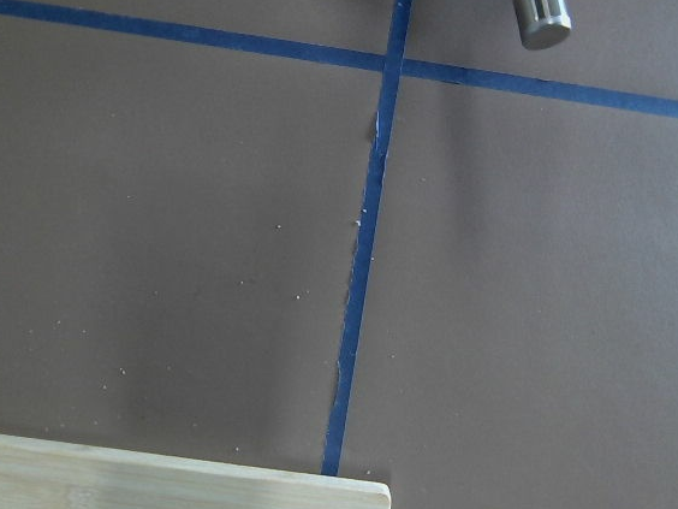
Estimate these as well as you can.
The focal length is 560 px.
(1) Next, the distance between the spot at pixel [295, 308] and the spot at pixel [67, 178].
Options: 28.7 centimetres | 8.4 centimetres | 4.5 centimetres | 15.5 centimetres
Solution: 15.5 centimetres
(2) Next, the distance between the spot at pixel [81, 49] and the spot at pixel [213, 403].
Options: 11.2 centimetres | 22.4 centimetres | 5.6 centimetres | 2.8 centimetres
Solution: 22.4 centimetres
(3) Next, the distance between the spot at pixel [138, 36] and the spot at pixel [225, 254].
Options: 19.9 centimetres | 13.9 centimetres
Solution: 13.9 centimetres
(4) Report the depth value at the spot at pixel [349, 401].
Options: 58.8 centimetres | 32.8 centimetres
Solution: 32.8 centimetres
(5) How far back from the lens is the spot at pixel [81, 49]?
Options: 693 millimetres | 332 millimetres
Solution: 332 millimetres
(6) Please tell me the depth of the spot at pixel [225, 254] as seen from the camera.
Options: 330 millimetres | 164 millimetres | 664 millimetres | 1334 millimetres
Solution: 330 millimetres
